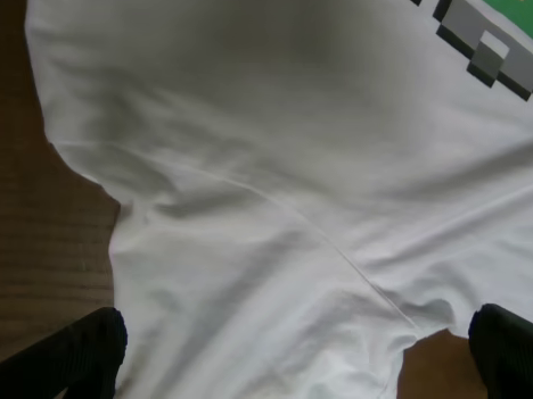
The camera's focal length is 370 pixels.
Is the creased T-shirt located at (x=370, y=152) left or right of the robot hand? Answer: Right
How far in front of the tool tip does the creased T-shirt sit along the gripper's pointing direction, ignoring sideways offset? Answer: 11.4 cm
